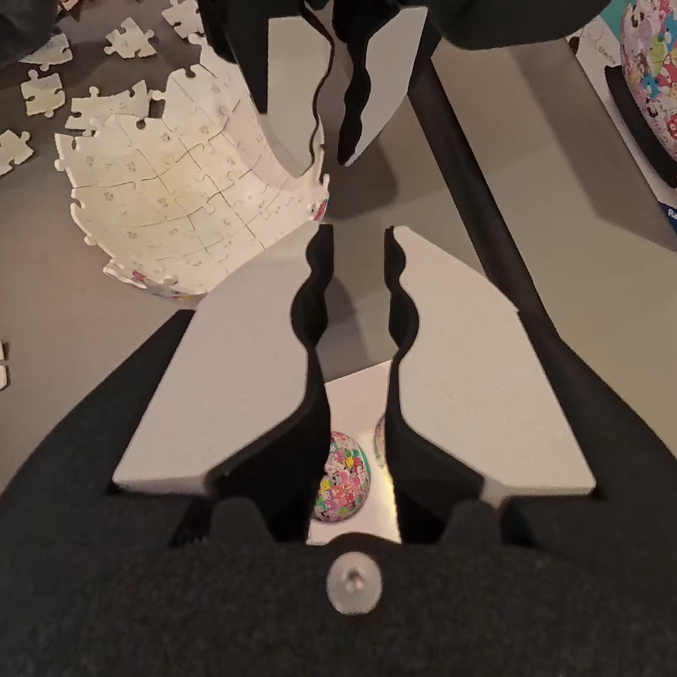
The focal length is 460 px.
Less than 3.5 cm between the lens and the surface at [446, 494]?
Nope.

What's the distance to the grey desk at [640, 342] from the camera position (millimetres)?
It's 244 mm away.

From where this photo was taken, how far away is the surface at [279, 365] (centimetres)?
I'd say 8.3 cm.

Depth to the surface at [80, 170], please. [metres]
That's 0.225 m.

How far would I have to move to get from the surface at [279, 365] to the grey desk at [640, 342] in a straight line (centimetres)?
Close to 23.9 cm.

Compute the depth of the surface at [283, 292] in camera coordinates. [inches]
Looks like 3.9 in.

